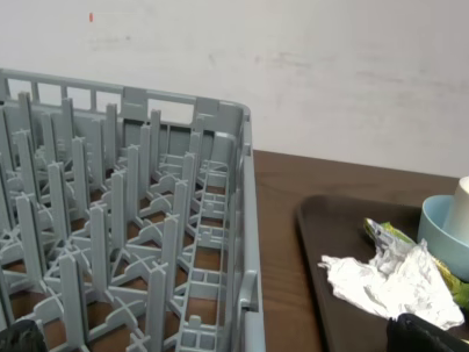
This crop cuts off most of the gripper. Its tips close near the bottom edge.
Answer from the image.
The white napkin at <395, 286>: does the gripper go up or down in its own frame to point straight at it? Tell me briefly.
It's down.

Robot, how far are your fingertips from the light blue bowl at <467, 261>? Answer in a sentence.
The gap between the jaw tips and the light blue bowl at <467, 261> is about 37 cm.

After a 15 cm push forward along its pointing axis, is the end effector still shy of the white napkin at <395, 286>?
yes

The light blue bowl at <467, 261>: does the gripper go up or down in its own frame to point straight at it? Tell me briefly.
You'd move down.

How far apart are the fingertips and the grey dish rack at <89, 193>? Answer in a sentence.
The separation between the fingertips and the grey dish rack at <89, 193> measures 33 cm.

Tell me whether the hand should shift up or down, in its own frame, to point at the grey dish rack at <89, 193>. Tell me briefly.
Move the gripper down.

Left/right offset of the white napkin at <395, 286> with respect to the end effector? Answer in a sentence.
The side offset from the fingertips to the white napkin at <395, 286> works out to 16 cm right.

